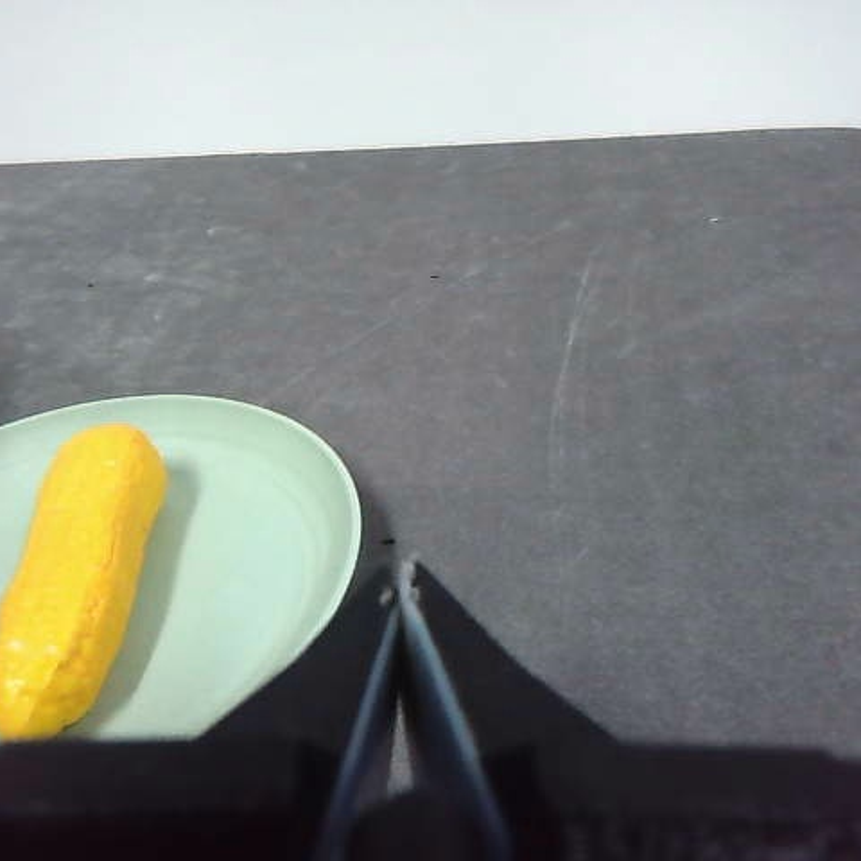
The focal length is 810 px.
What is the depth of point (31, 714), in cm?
22.6
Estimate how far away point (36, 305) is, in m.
0.516
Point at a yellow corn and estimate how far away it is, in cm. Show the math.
Location: (61, 614)
Opposite edges: (17, 567), (133, 600)
Span in pixels = √((133 − 17)² + (600 − 567)²) = 121 px
Physical span ≈ 3.7 cm
Depth = focal length × physical span / span in pixels = 810 × 3.7 / 121 = 24.8 cm
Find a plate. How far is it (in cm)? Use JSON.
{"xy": [253, 546], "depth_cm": 30.9}
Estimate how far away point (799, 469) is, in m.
0.330
